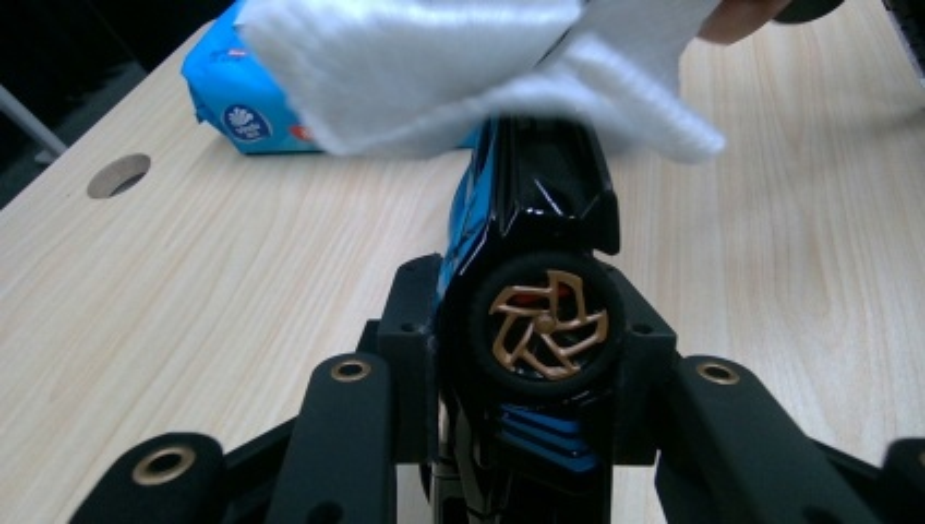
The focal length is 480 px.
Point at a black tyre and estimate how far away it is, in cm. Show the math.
Location: (548, 322)
Opposite edges: (470, 326), (622, 326)
Size in the image = 622 - 470 = 152 px
Actual size: about 2.5 cm
Depth = focal length * actual size / size in the image = 480 * 2.5 / 152 = 7.9 cm
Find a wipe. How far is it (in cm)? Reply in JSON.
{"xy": [518, 57], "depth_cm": 9.3}
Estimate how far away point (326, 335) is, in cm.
23.4
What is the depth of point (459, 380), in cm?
8.2
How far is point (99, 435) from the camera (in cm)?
22.3
